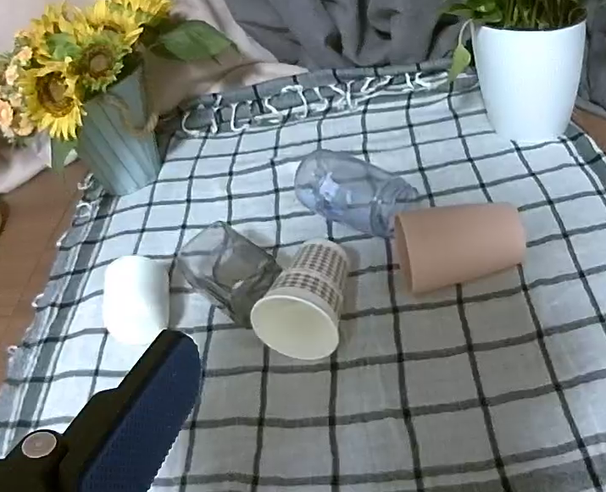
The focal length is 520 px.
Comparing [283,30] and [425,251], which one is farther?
[283,30]

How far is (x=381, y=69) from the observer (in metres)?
0.725

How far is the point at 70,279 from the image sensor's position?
0.595 m

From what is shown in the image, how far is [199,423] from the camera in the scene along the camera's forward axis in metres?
0.413

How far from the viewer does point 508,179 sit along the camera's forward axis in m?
0.541

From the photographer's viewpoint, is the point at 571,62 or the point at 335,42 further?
the point at 335,42

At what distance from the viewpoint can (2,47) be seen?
66.5cm

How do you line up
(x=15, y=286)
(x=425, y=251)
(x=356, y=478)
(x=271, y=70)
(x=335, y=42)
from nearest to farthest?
(x=356, y=478), (x=425, y=251), (x=15, y=286), (x=335, y=42), (x=271, y=70)

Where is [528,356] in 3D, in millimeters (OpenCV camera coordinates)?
(173, 91, 377)

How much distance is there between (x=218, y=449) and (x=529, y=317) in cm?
27.6

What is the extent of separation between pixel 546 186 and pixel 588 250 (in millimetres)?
106

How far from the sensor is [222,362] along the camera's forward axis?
0.457 m

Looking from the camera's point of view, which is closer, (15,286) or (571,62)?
(571,62)

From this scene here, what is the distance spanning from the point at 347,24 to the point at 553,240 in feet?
1.384

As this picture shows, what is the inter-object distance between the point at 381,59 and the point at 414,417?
53.1 cm

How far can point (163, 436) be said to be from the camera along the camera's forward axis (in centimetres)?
10.2

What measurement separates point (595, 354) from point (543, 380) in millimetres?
49

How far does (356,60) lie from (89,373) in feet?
1.800

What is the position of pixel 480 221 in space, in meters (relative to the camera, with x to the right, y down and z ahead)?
(0.148, -0.019, 0.422)

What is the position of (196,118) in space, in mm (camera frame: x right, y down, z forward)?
(-168, -190, 774)

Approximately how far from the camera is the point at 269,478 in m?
0.363

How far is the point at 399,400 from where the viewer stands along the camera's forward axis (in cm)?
38.4

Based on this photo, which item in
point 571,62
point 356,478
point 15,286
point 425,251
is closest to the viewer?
point 356,478
